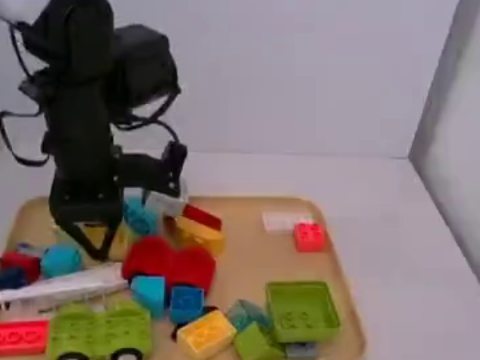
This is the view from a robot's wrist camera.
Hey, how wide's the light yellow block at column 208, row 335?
Approx. 0.037m
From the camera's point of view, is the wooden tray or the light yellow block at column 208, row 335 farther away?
The wooden tray
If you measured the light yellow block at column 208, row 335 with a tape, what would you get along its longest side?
Approx. 0.053m
